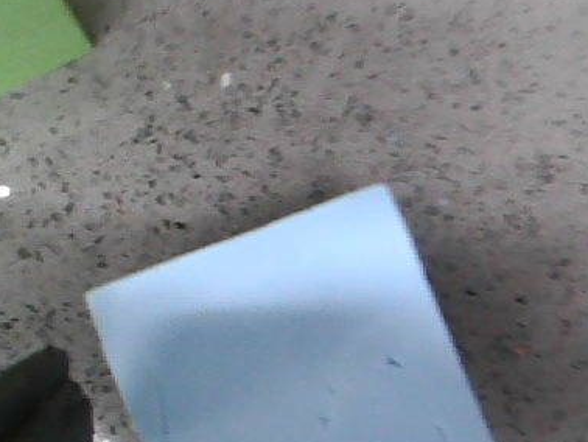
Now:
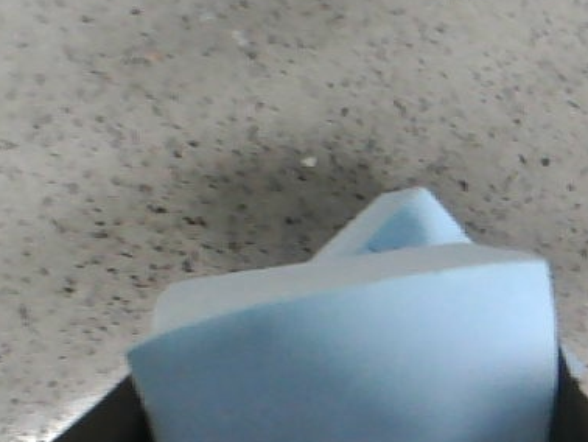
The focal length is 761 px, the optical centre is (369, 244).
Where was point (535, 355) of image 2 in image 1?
moved
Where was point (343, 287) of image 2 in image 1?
moved
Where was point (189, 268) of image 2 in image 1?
out of view
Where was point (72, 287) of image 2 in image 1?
out of view
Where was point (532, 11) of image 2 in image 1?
out of view
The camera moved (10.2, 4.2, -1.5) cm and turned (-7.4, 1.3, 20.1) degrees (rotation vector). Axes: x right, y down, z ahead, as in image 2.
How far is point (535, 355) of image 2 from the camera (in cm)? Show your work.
In image 1: it moved, so can't triangulate
Estimated depth ≈ 10.6 cm
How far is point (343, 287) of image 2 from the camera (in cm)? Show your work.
In image 1: it moved, so can't triangulate
Estimated depth ≈ 9.8 cm
